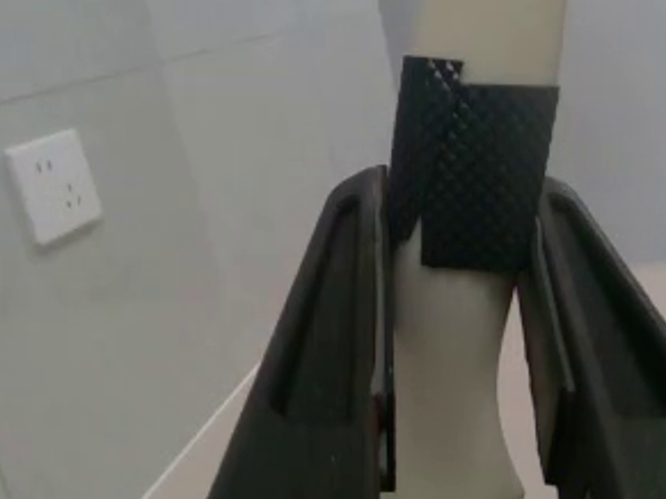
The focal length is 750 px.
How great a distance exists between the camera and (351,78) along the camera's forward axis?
1306mm

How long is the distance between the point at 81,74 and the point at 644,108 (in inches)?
63.67

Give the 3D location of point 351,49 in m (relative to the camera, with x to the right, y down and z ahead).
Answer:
(0.034, -0.354, 1.309)

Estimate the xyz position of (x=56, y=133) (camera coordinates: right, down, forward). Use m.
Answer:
(-0.231, -0.098, 0.645)

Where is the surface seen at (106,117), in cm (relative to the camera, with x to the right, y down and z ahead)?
(-20.8, -12.3, 70.7)

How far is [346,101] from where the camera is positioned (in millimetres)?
1276

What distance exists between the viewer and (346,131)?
1.27 m

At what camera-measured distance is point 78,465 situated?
2.101 ft

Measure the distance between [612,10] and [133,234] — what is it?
4.980 feet

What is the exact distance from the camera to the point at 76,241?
66.2cm

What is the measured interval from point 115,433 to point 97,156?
0.25 meters

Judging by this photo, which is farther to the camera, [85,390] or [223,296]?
[223,296]

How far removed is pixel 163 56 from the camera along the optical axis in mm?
784

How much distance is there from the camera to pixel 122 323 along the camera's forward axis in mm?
711

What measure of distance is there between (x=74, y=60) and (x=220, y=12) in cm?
28.3

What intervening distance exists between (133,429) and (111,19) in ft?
1.25

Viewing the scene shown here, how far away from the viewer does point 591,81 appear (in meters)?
1.88

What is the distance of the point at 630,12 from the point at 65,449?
170.6cm

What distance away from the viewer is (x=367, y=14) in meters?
1.39
